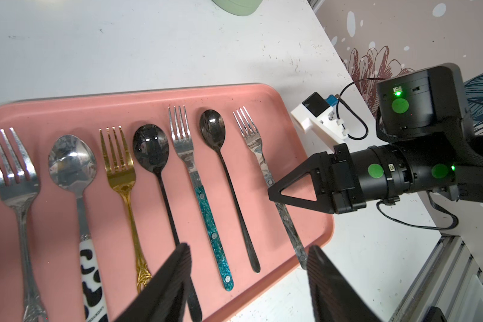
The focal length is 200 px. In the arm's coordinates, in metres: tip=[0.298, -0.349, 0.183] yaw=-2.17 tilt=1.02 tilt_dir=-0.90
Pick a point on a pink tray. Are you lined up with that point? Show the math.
Pink tray: pixel (42, 120)
Going straight down, the gripper lands at: (186, 251)
Gap right in the picture ≈ -0.171 m
Gap up in the picture ≈ 0.117 m
Picture right, in the arm's axes = (cos(yaw), sin(yaw)) = (cos(-2.17), sin(-2.17)) = (-0.564, -0.826)
Picture up, in the arm's axes = (-sin(yaw), cos(yaw)) = (0.826, -0.564)
Move = gap right × picture right + gap up × picture up = -0.171 × (-0.564, -0.826) + 0.117 × (0.826, -0.564) = (0.193, 0.075) m
New position = tip + move = (0.298, -0.349) + (0.193, 0.075) = (0.491, -0.274) m
Distance to move = √(0.193² + 0.075²) = 0.207 m
Lined up (within 0.02 m)? 0.207 ≥ 0.02, so no
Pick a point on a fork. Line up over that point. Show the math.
Fork: pixel (18, 192)
Going straight down, the gripper lands at: (186, 251)
Gap right in the picture ≈ -0.161 m
Gap up in the picture ≈ 0.045 m
Picture right, in the arm's axes = (cos(yaw), sin(yaw)) = (cos(-2.17), sin(-2.17)) = (-0.564, -0.826)
Picture up, in the arm's axes = (-sin(yaw), cos(yaw)) = (0.826, -0.564)
Move = gap right × picture right + gap up × picture up = -0.161 × (-0.564, -0.826) + 0.045 × (0.826, -0.564) = (0.128, 0.108) m
New position = tip + move = (0.298, -0.349) + (0.128, 0.108) = (0.426, -0.241) m
Distance to move = √(0.128² + 0.108²) = 0.167 m
Lined up before moving (within 0.02 m)? 0.167 ≥ 0.02, so no
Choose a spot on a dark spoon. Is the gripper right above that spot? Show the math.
Dark spoon: pixel (211, 124)
Going straight down, the gripper lands at: (186, 251)
Gap right in the picture ≈ 0.008 m
Gap up in the picture ≈ 0.147 m
Picture right, in the arm's axes = (cos(yaw), sin(yaw)) = (cos(-2.17), sin(-2.17)) = (-0.564, -0.826)
Picture up, in the arm's axes = (-sin(yaw), cos(yaw)) = (0.826, -0.564)
Move = gap right × picture right + gap up × picture up = 0.008 × (-0.564, -0.826) + 0.147 × (0.826, -0.564) = (0.117, -0.090) m
New position = tip + move = (0.298, -0.349) + (0.117, -0.090) = (0.415, -0.439) m
Distance to move = √(0.117² + (-0.090)²) = 0.148 m
Lined up (within 0.02 m)? 0.148 ≥ 0.02, so no
